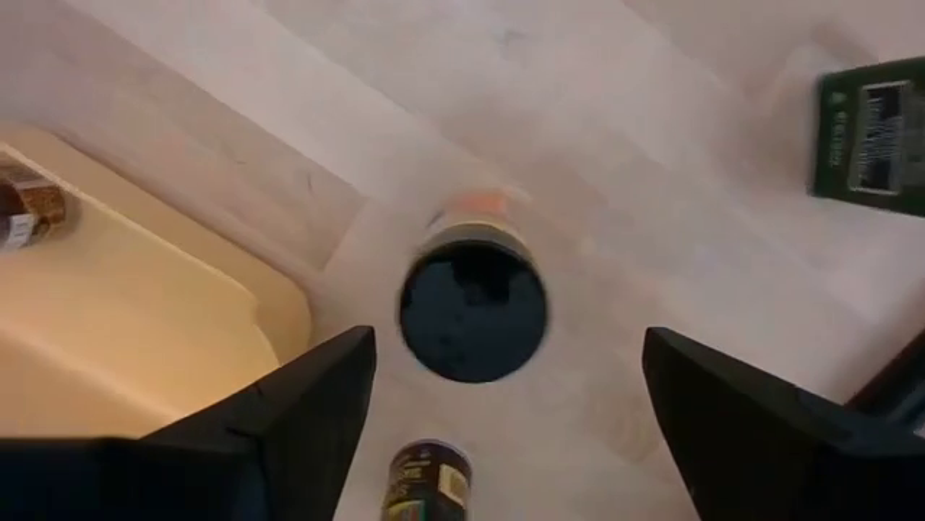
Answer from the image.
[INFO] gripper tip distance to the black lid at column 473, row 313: 1.0 in.
